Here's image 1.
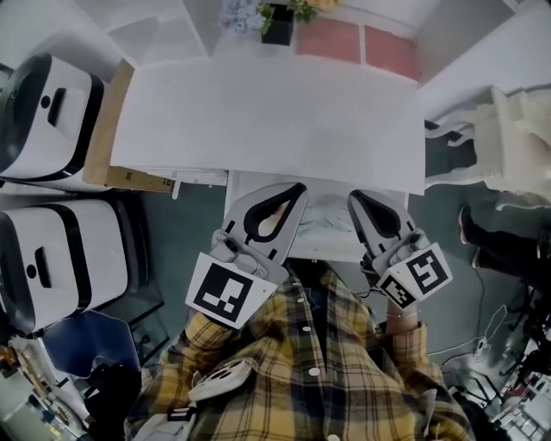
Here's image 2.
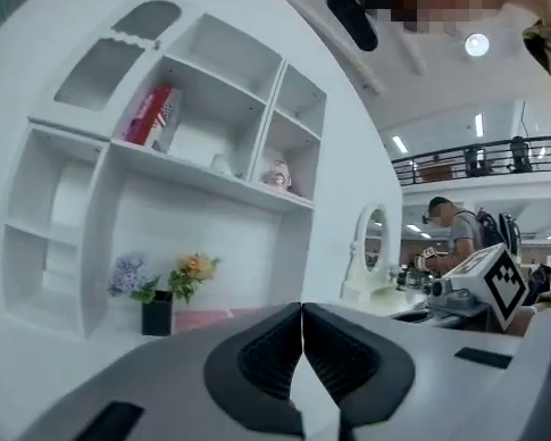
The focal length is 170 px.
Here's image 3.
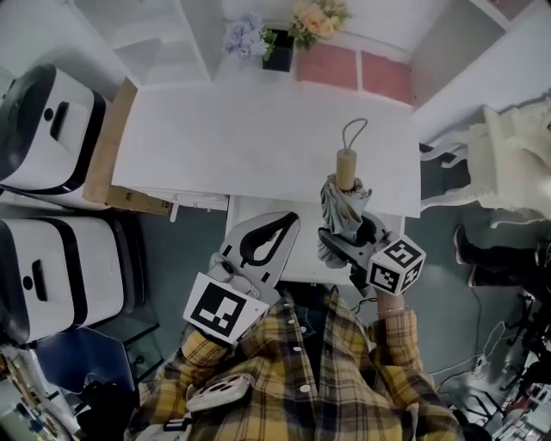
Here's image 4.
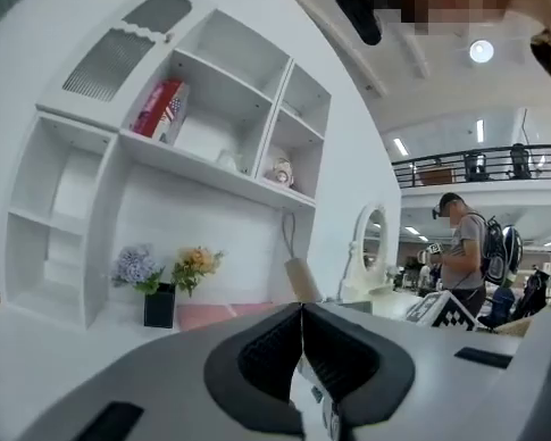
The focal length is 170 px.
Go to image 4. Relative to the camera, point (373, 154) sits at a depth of 146.4 centimeters.
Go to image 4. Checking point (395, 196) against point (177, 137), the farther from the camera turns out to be point (395, 196).
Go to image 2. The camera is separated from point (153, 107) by 41.9 centimeters.
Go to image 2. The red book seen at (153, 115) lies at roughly 42.2 centimeters from the camera.
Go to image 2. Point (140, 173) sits 54.3 centimeters from the camera.
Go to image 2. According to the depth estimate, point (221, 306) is 68.0 centimeters from the camera.
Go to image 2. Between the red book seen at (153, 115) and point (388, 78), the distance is 538.8 centimeters.
